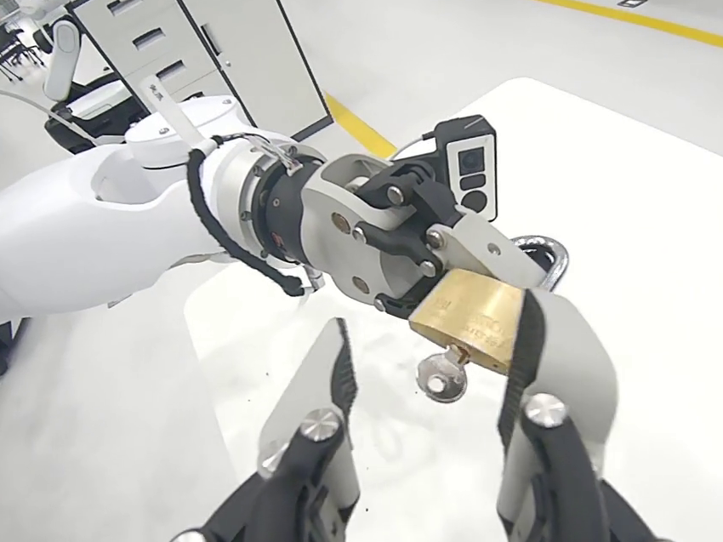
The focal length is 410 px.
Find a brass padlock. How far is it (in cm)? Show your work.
Pixel: (469, 316)
Opposite edges: (456, 349), (485, 275)
Size in the image = √((485 - 456)² + (349 - 275)²) = 79 px
True size ≈ 3.2 cm
Distance from the camera = focal length · true size / size in the image = 410 · 3.2 / 79 = 16.6 cm
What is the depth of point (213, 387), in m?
0.446
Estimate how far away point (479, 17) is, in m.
2.438
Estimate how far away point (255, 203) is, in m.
0.224
